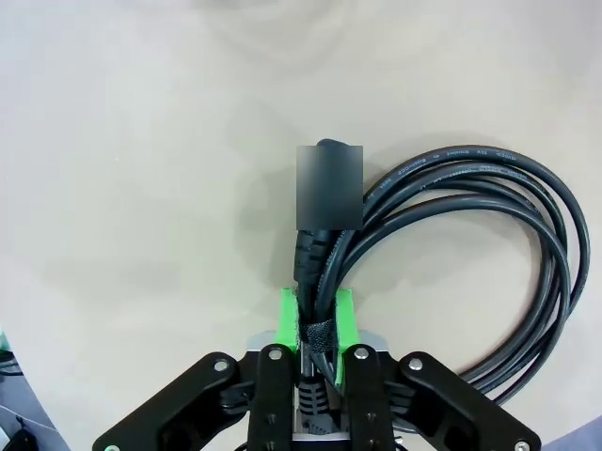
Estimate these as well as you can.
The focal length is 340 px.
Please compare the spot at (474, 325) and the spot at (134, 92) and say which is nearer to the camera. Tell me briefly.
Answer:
The spot at (134, 92), I think.
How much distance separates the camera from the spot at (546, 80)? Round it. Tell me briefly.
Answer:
5 inches, roughly.
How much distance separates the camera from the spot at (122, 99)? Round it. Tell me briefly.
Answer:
5 inches, roughly.
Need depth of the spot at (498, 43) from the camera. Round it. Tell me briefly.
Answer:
Looks like 5 inches.
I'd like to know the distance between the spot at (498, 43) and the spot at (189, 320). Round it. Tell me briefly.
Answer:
approx 8 inches
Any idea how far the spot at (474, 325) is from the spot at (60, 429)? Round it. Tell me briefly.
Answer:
Around 13 inches, point to point.
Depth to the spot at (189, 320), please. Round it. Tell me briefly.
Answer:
Maybe 6 inches.
